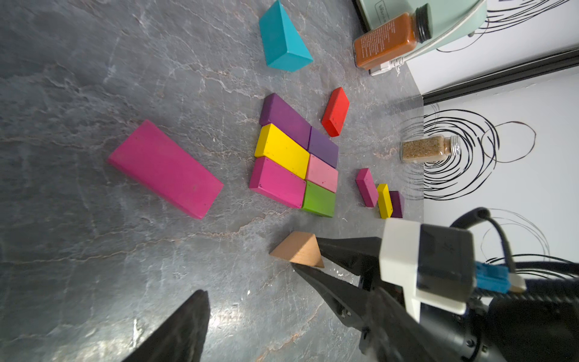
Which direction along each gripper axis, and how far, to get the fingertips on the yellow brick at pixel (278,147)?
8 millimetres left; 29 millimetres up; 123 millimetres forward.
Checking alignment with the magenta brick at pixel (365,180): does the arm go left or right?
right
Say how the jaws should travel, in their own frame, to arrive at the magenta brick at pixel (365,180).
126 millimetres right; 55 millimetres down; 231 millimetres forward.
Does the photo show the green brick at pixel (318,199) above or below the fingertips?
Above.
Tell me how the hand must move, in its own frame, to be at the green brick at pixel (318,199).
37 millimetres right; 33 millimetres down; 139 millimetres forward.
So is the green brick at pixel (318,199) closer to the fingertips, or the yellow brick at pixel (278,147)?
yellow brick
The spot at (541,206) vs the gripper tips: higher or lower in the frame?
Higher.
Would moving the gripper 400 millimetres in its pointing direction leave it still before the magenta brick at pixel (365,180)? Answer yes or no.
No.
